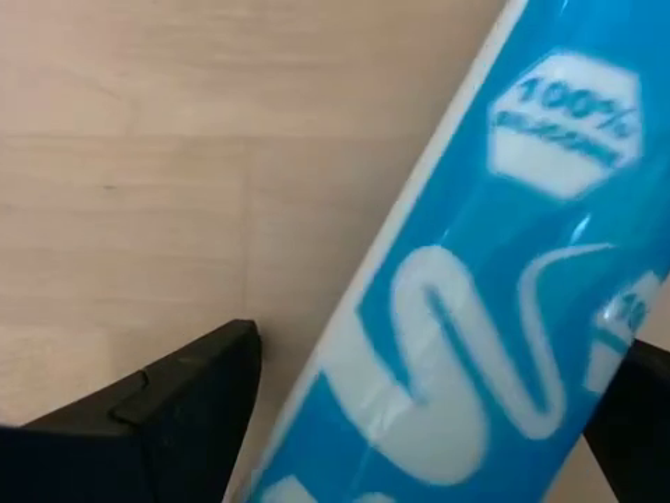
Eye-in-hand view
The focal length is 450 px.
<question>Identify whichever of the spot at pixel (27, 356) and the blue silicone tube at pixel (517, 266) lies farther from the camera.
(A) the blue silicone tube at pixel (517, 266)
(B) the spot at pixel (27, 356)</question>
<answer>B</answer>
<question>Work out how far the blue silicone tube at pixel (517, 266) is from the spot at pixel (41, 270).
(A) 4.3in
(B) 9.2in</question>
<answer>A</answer>
<question>what depth is the spot at pixel (461, 211) at
(A) 1.8in
(B) 2.7in</question>
<answer>B</answer>
<question>The spot at pixel (217, 397) vs the spot at pixel (10, 154), which is nearer the lens?
(A) the spot at pixel (217, 397)
(B) the spot at pixel (10, 154)</question>
<answer>A</answer>
<question>Range to the spot at pixel (539, 320)?
(A) 7.8in
(B) 13.5in
(C) 4.5in
(D) 2.6in</question>
<answer>D</answer>
<question>What's the depth to the spot at pixel (41, 270)?
(A) 2.1in
(B) 1.0in
(C) 4.5in</question>
<answer>C</answer>
<question>How far is the spot at pixel (130, 217) from where the picture was taken?
(A) 8.6in
(B) 4.4in</question>
<answer>B</answer>
